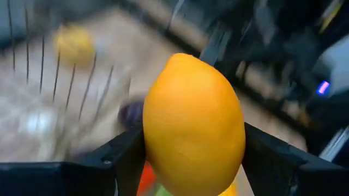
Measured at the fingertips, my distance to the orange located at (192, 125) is 0.03 meters.
